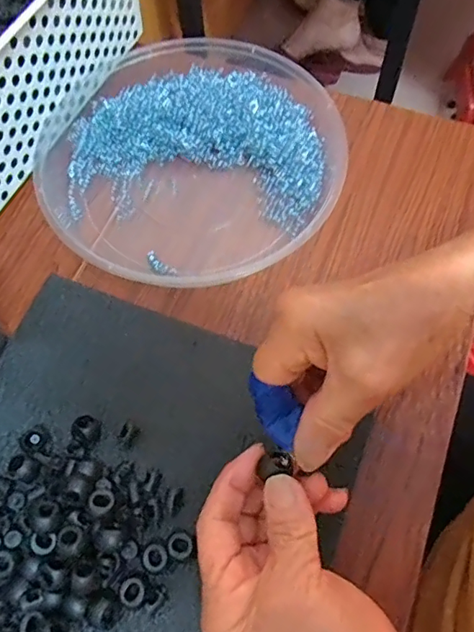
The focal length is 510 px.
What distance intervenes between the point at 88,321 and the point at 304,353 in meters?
0.189

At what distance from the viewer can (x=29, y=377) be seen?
0.344 m

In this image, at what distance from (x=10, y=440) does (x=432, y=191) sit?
0.361 metres

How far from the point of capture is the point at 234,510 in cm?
25.2

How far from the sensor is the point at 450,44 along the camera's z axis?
1.309 metres

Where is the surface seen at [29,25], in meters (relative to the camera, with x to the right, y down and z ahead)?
(-0.144, -0.202, 0.353)

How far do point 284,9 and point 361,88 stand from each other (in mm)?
340

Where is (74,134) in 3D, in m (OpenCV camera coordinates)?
(-0.135, -0.151, 0.422)

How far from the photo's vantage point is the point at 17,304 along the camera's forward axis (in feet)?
1.231

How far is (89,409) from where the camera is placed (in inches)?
13.14

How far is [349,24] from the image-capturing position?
3.312 feet

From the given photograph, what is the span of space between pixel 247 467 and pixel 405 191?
264 mm

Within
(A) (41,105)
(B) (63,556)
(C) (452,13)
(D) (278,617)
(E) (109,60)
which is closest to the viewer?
(D) (278,617)

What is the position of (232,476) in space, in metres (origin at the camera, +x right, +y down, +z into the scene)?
(-0.002, 0.081, 0.255)

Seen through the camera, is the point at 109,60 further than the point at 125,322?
Yes

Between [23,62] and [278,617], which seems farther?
[23,62]

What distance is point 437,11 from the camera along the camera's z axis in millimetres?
1263

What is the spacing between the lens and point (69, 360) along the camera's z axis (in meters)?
0.348

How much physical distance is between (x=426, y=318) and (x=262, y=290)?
0.173 m

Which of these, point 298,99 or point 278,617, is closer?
point 278,617

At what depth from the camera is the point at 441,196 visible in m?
0.404

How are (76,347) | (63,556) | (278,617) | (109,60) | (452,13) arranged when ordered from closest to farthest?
(278,617) < (63,556) < (76,347) < (109,60) < (452,13)

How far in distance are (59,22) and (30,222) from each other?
5.91 inches
